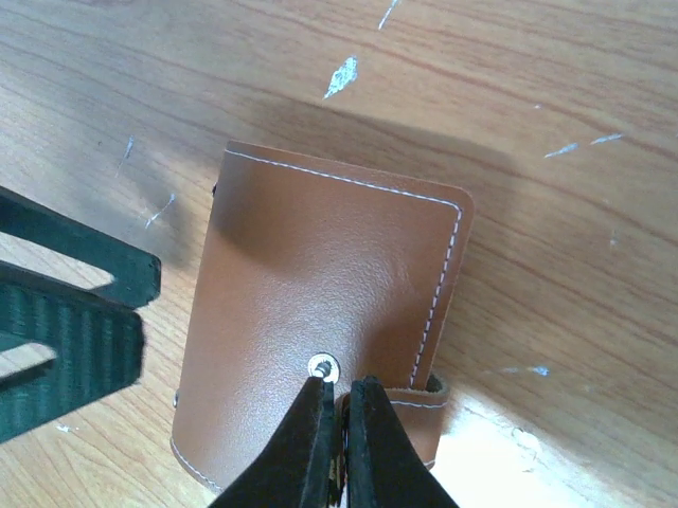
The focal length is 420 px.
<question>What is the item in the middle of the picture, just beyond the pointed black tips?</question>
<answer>A brown leather-like wallet or pouch</answer>
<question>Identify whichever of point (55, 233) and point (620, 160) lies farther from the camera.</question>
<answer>point (55, 233)</answer>
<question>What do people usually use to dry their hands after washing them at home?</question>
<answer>A towel</answer>
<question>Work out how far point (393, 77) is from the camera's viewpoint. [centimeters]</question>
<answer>11.3</answer>
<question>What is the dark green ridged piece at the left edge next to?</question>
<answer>It is next to the left side of the brown leather-like item.</answer>
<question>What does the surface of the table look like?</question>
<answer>It has a brown wood grain with pale scuffs and chips scattered over it.</answer>
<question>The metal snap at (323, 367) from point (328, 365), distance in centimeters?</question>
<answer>0.2</answer>
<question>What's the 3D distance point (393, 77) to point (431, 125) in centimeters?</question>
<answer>1.8</answer>
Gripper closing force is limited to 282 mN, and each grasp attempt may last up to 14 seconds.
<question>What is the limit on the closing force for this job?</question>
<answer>The closing force is limited to 282 mN.</answer>
